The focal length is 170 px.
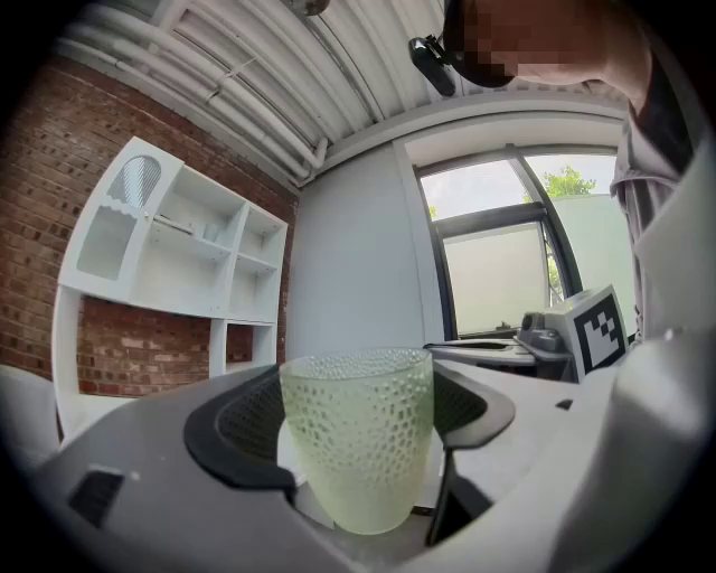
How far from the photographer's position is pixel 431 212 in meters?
1.291

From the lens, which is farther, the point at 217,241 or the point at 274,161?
the point at 274,161

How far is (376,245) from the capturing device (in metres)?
1.047

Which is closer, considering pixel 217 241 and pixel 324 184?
pixel 217 241

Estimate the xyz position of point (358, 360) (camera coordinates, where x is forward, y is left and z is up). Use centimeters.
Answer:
(12.3, -0.1, -5.8)

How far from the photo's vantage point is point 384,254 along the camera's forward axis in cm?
100.8

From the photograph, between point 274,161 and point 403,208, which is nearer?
point 403,208

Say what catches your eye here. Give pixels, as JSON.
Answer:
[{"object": "shelf", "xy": [178, 245]}, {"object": "cup", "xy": [355, 447]}, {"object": "wall", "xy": [44, 202]}]

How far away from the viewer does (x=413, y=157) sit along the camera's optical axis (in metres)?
1.258

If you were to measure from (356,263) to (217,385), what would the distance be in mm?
1044

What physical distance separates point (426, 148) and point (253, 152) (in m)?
1.445

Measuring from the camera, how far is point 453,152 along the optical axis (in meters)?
1.167

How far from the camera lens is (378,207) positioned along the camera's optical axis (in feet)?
3.612

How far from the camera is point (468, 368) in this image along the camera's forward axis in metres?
0.083

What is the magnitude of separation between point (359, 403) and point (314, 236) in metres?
1.400

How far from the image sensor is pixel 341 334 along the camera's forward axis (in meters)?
1.031

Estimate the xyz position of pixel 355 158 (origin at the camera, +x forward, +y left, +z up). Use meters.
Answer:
(1.352, 0.022, 1.179)

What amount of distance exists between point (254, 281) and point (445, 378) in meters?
1.199
